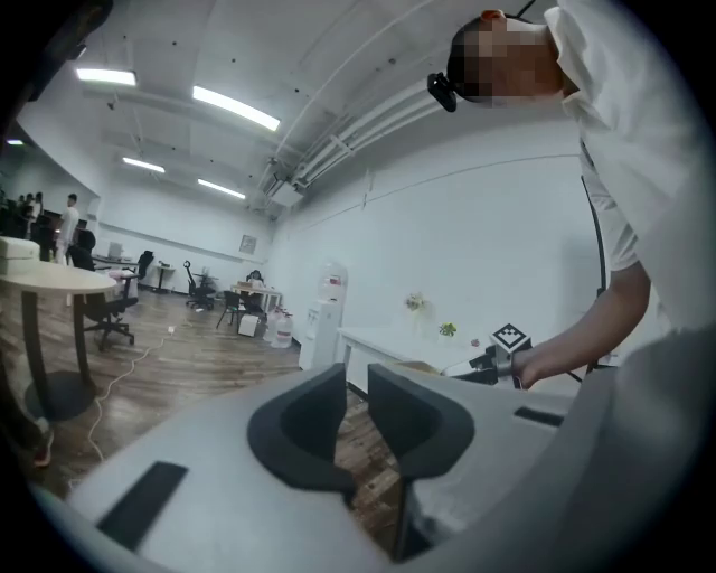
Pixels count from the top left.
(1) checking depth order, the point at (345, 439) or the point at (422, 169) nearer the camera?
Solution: the point at (345, 439)
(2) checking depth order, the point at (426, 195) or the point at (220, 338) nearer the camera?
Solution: the point at (426, 195)
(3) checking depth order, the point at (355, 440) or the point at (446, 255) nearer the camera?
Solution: the point at (355, 440)
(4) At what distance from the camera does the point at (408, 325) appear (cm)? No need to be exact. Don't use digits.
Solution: one hundred twenty-nine centimetres
